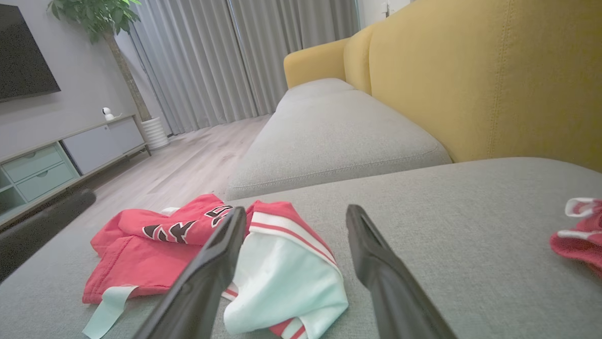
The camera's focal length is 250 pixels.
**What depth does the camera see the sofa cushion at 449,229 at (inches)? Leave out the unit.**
10.0

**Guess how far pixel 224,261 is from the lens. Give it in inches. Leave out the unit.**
3.0

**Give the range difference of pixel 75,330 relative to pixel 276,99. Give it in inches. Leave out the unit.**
-134.4

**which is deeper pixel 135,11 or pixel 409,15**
pixel 135,11

